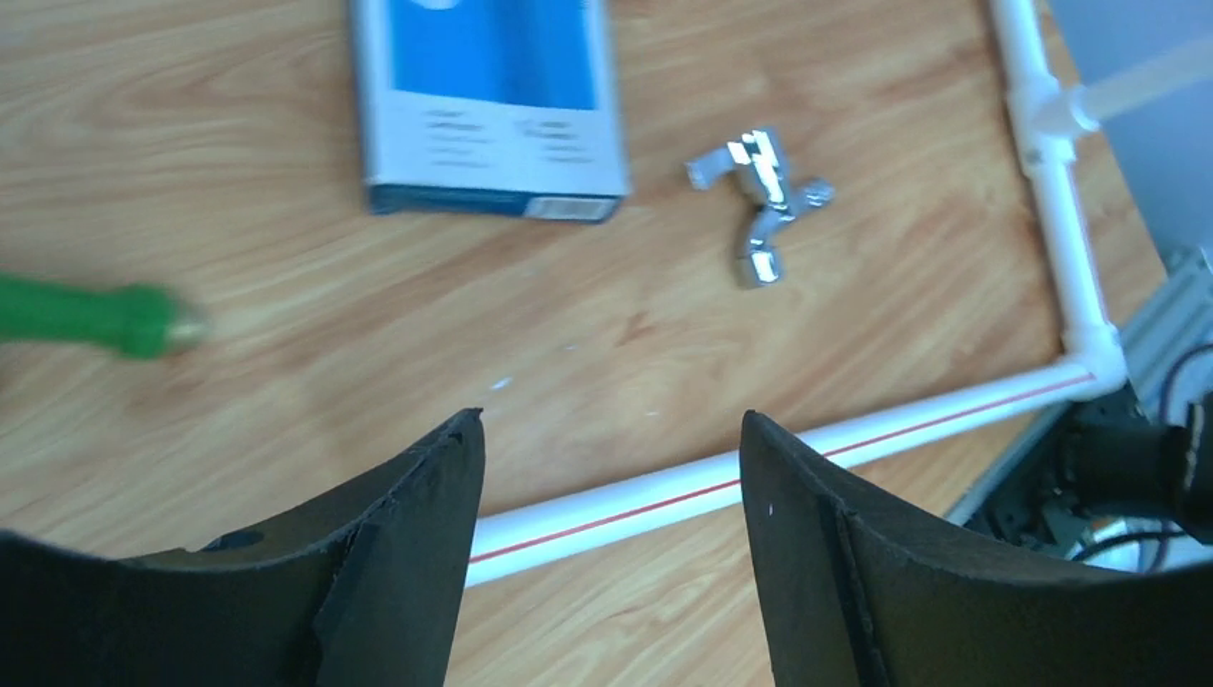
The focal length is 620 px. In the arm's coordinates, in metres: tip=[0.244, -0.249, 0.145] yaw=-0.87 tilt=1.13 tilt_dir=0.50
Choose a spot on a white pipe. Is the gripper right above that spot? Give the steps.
White pipe: pixel (549, 530)
Spot straight below the gripper: (485, 442)
Error right in the picture ≈ 0.028 m
Error up in the picture ≈ -0.037 m
Picture right, in the arm's axes = (cos(yaw), sin(yaw)) = (cos(-0.87), sin(-0.87)) = (0.645, -0.764)
Picture up, in the arm's axes = (-sin(yaw), cos(yaw)) = (0.764, 0.645)
Move = error right × picture right + error up × picture up = 0.028 × (0.645, -0.764) + (-0.037) × (0.764, 0.645) = (-0.010, -0.045) m
New position = tip + move = (0.244, -0.249) + (-0.010, -0.045) = (0.234, -0.294) m
Distance to move = √((-0.010)² + (-0.045)²) = 0.046 m
Lined up (within 0.02 m)? 0.046 ≥ 0.02, so no
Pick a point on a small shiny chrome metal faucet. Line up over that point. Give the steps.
Small shiny chrome metal faucet: pixel (751, 156)
Spot straight below the gripper: (485, 442)
Error right in the picture ≈ 0.130 m
Error up in the picture ≈ 0.156 m
Picture right, in the arm's axes = (cos(yaw), sin(yaw)) = (cos(-0.87), sin(-0.87)) = (0.645, -0.764)
Picture up, in the arm's axes = (-sin(yaw), cos(yaw)) = (0.764, 0.645)
Move = error right × picture right + error up × picture up = 0.130 × (0.645, -0.764) + 0.156 × (0.764, 0.645) = (0.203, 0.001) m
New position = tip + move = (0.244, -0.249) + (0.203, 0.001) = (0.447, -0.248) m
Distance to move = √(0.203² + 0.001²) = 0.203 m
Lined up before moving (within 0.02 m)? 0.203 ≥ 0.02, so no
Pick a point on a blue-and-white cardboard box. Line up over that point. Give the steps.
Blue-and-white cardboard box: pixel (487, 72)
Spot straight below the gripper: (485, 442)
Error right in the picture ≈ -0.015 m
Error up in the picture ≈ 0.158 m
Picture right, in the arm's axes = (cos(yaw), sin(yaw)) = (cos(-0.87), sin(-0.87)) = (0.645, -0.764)
Picture up, in the arm's axes = (-sin(yaw), cos(yaw)) = (0.764, 0.645)
Move = error right × picture right + error up × picture up = -0.015 × (0.645, -0.764) + 0.158 × (0.764, 0.645) = (0.111, 0.113) m
New position = tip + move = (0.244, -0.249) + (0.111, 0.113) = (0.355, -0.136) m
Distance to move = √(0.111² + 0.113²) = 0.158 m
Lined up before moving (within 0.02 m)? 0.158 ≥ 0.02, so no
